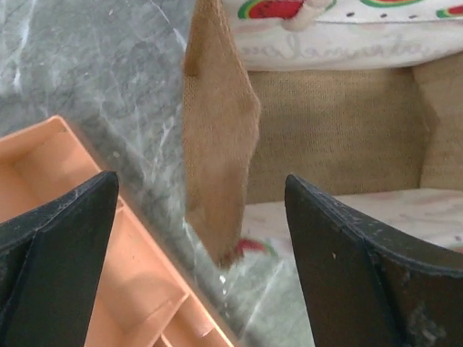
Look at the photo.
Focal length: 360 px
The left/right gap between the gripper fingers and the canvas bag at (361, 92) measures 14.2 centimeters right.
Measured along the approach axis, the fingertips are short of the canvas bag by 16.2 centimeters.
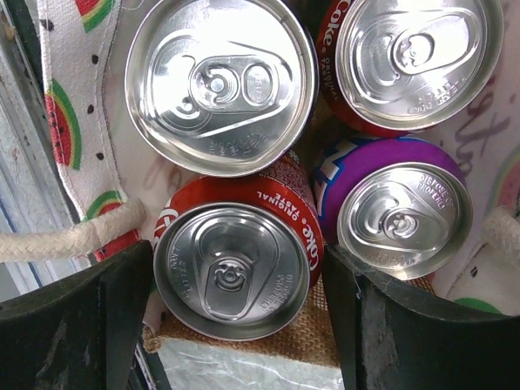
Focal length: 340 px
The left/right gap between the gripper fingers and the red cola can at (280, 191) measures 1.3 centimeters right.
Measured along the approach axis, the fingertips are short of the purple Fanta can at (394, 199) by 0.6 centimeters.
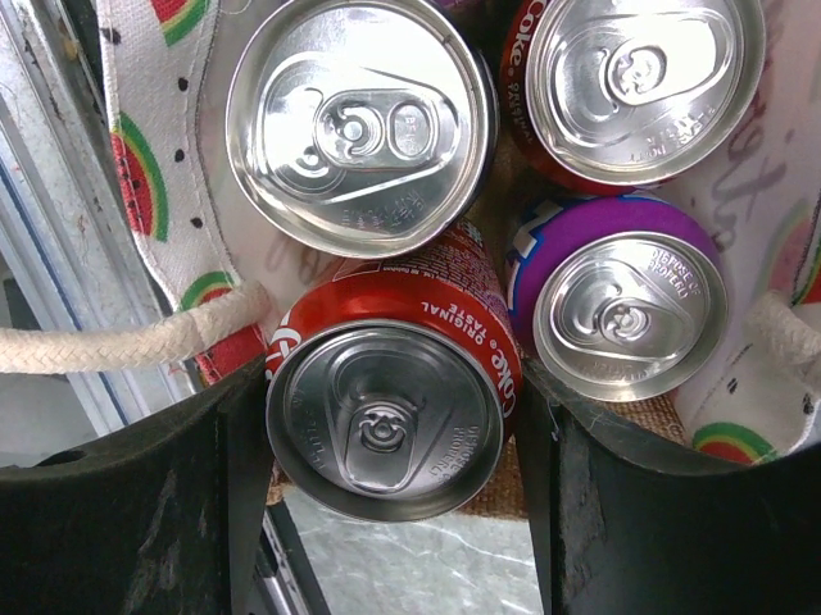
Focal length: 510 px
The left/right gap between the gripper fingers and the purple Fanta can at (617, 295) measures 5.8 centimeters right.
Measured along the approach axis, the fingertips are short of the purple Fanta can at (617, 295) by 0.9 centimeters.
